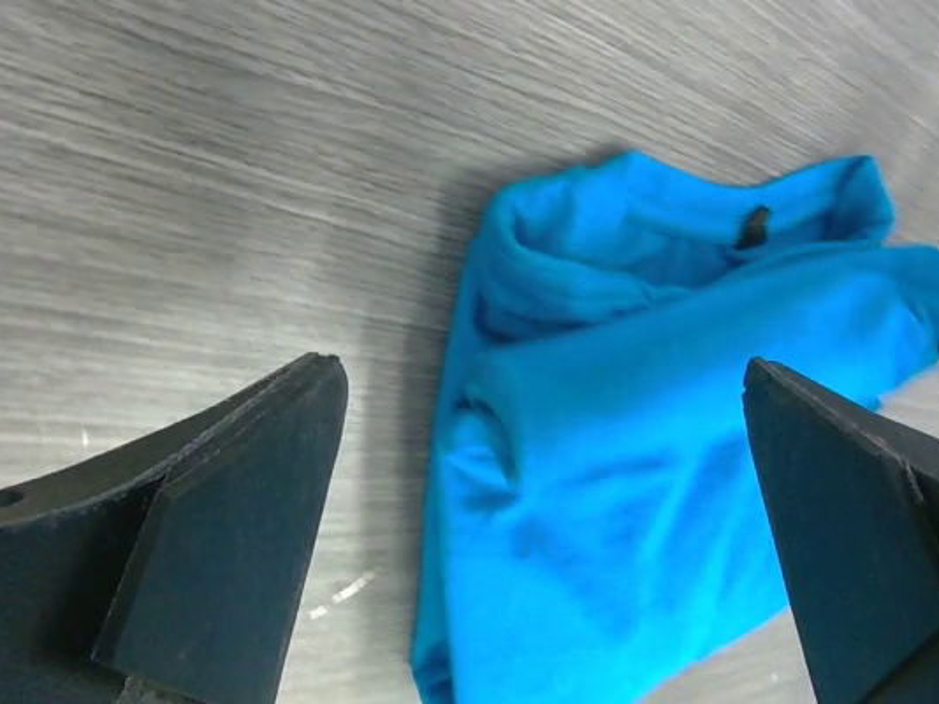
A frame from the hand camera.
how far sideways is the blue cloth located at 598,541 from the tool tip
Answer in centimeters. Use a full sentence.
The sideways correction needed to align the end effector with the blue cloth located at 598,541 is 1.6 cm to the right.
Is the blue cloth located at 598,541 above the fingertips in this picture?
No.
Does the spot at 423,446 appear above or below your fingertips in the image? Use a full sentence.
In the image, the spot at 423,446 is below the fingertips.
